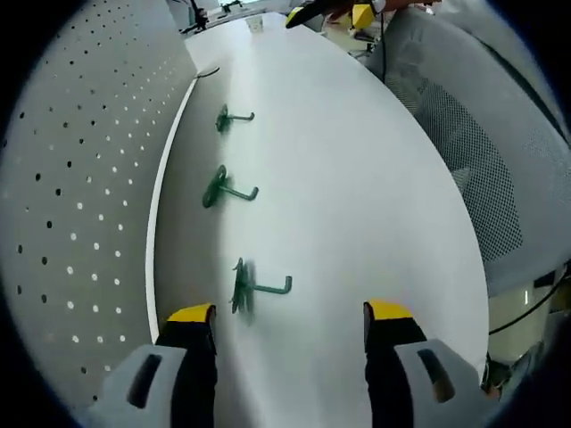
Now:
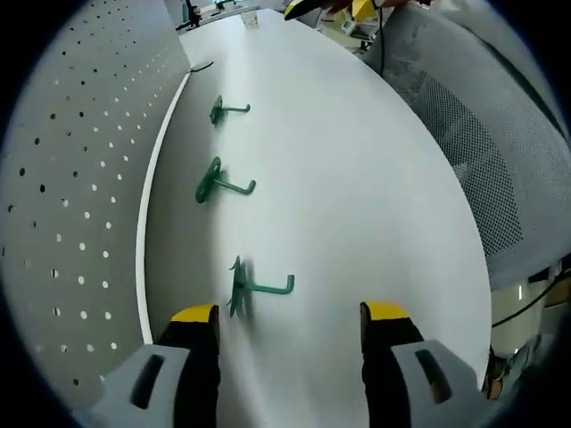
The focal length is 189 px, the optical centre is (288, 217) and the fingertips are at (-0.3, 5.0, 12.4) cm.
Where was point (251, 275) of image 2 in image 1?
[252, 275]
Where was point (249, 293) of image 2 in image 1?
[251, 293]
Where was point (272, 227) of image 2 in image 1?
[273, 231]
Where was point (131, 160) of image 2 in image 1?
[141, 167]
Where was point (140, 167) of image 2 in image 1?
[150, 173]
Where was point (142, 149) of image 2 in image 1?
[151, 156]
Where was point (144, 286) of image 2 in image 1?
[153, 286]
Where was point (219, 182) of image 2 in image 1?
[225, 188]
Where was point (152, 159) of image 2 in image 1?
[160, 165]
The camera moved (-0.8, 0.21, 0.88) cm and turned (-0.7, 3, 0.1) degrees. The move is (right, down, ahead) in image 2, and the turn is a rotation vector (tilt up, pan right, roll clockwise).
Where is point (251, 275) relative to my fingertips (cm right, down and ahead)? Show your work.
Same point in image 1: (252, 275)
Lens distortion: small
With the camera's turn undone = (252, 275) rotated by (0.7, -3, -0.1) degrees = (242, 273)
Shift in x = 242 - 251 = -9 px, too small to triangulate
Depth ≈ 13.7 cm
Right of the camera ≈ -2.8 cm
Down from the camera ≈ 4.4 cm
From the fingertips = (right, down, depth) - fingertips = (-2.8, 4.4, 13.7) - (-0.3, 5.0, 12.4) = (-2.5, -0.6, 1.3) cm
Between the fingers? maybe
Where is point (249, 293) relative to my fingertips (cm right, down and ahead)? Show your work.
Same point in image 1: (251, 293)
Lens distortion: small
With the camera's turn undone = (251, 293) rotated by (0.7, -3, -0.1) degrees = (241, 291)
Shift in x = 241 - 249 = -8 px, too small to triangulate
Depth ≈ 13.2 cm
Right of the camera ≈ -2.9 cm
Down from the camera ≈ 5.7 cm
From the fingertips = (right, down, depth) - fingertips = (-2.9, 5.7, 13.2) - (-0.3, 5.0, 12.4) = (-2.6, 0.7, 0.8) cm
Between the fingers? maybe
